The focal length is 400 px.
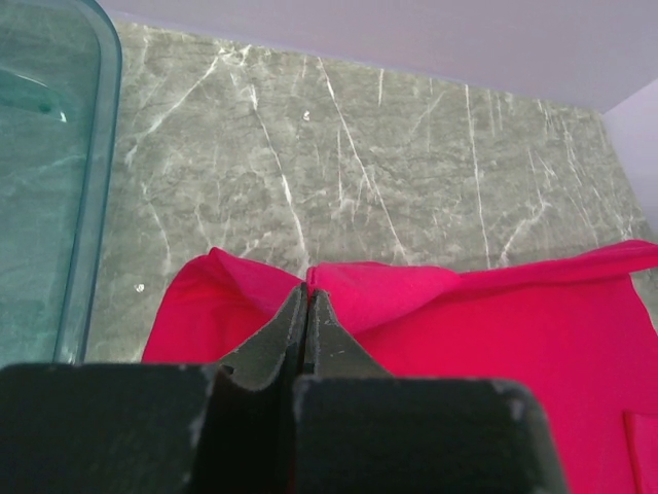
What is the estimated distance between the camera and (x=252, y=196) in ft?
1.262

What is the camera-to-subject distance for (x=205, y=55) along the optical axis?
419 mm

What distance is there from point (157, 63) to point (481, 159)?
16.22 inches

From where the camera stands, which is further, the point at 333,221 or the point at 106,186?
the point at 333,221

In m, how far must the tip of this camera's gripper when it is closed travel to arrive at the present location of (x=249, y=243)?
0.228

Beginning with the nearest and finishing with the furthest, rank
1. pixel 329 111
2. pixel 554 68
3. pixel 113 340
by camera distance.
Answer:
pixel 113 340, pixel 329 111, pixel 554 68

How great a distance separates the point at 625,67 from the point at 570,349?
478mm

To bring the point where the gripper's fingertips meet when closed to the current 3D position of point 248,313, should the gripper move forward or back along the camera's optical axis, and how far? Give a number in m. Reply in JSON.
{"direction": "forward", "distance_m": 0.181}

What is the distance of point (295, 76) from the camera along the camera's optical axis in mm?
461

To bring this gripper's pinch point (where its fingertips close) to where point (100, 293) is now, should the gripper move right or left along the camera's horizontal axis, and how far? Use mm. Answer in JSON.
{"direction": "left", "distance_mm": 167}

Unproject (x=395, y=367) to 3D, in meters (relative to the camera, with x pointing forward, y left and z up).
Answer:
(0.375, -0.063, -0.110)

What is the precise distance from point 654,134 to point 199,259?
2.564 feet

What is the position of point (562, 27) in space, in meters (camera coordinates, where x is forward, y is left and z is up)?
(0.529, -0.313, 0.296)

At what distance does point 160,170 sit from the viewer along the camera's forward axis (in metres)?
0.356

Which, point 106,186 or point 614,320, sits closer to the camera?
point 106,186

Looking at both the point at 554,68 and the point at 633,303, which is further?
the point at 554,68

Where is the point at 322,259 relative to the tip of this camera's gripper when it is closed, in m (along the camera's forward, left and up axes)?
(0.242, -0.001, 0.008)

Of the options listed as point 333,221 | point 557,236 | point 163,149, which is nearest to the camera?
point 163,149

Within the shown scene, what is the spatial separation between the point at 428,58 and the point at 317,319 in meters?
0.526

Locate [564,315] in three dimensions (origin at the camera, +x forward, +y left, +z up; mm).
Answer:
(496, -295, -82)

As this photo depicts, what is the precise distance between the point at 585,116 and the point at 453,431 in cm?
85.4

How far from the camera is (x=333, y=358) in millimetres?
84

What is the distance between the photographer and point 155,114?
1.222 feet

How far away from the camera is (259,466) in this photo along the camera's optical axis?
0.059m

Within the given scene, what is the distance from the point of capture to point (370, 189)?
17.60 inches

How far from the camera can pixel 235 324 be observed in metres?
0.326

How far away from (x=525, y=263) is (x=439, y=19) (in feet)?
1.027
